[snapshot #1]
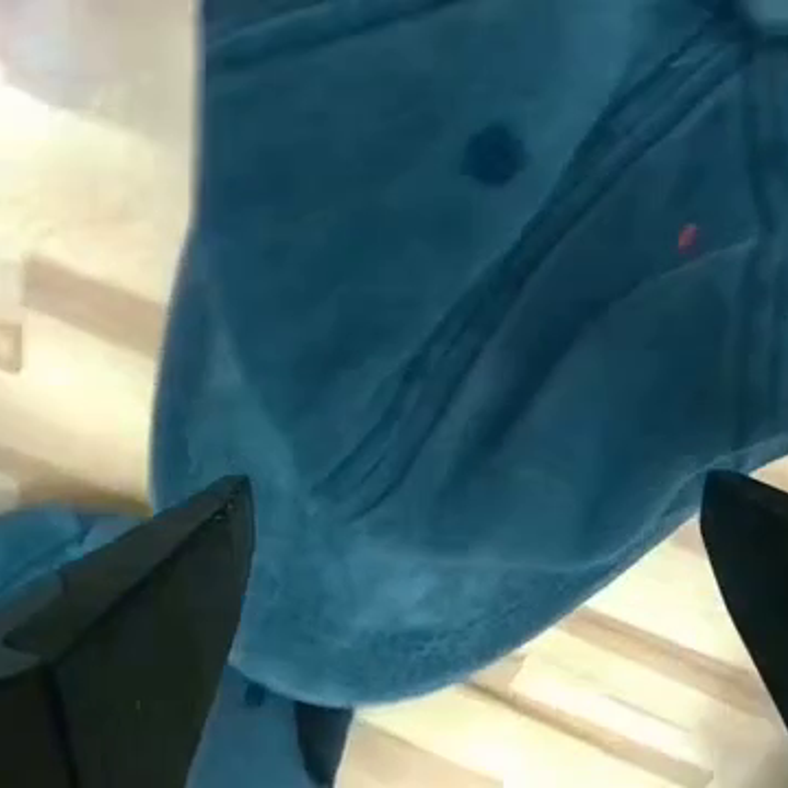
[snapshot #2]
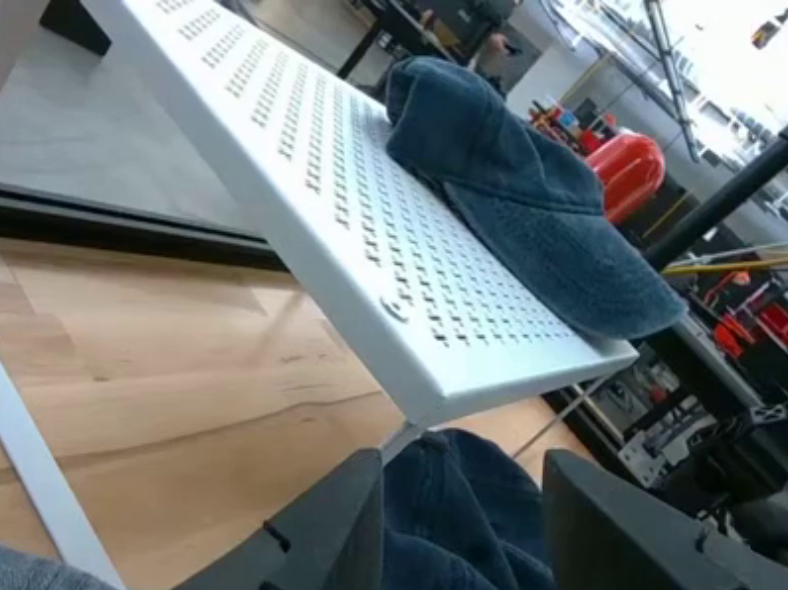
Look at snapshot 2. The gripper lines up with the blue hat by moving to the right.
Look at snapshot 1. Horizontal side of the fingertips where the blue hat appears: right
